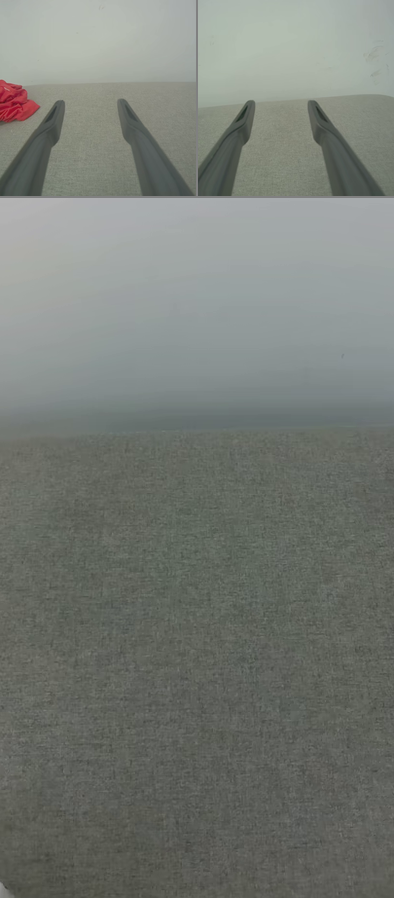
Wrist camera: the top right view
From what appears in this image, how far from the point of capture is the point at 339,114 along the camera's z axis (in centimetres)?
39.4

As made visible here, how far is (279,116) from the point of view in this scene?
39.4 centimetres

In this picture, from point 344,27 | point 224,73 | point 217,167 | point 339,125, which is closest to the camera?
point 217,167

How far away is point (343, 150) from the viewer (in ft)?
0.228

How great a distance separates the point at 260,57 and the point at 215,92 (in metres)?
0.330

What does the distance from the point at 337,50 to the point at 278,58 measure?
0.267 metres

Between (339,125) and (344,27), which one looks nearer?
(339,125)

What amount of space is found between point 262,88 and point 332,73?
0.356 meters

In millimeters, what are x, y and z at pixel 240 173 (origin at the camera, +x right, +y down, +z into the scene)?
(-103, 139, 234)

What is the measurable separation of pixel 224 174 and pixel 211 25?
0.717m

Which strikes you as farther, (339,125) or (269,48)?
(269,48)

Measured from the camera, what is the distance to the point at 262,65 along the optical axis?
0.636 meters

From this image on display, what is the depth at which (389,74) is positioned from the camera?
0.668 meters

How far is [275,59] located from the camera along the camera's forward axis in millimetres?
627

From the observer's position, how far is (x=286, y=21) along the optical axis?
56.5 cm

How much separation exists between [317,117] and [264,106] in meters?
0.404

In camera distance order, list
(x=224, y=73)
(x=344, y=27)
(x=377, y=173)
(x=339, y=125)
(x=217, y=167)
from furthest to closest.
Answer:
(x=224, y=73)
(x=344, y=27)
(x=339, y=125)
(x=377, y=173)
(x=217, y=167)

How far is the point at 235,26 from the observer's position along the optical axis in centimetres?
56.4

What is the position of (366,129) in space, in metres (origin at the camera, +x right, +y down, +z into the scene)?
(0.163, 0.075, 0.332)

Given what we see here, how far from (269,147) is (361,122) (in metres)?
0.239

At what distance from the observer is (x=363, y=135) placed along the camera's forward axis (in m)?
0.315

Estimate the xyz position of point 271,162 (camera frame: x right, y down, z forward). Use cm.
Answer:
(-4.8, 12.5, 25.3)

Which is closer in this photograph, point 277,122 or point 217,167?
point 217,167
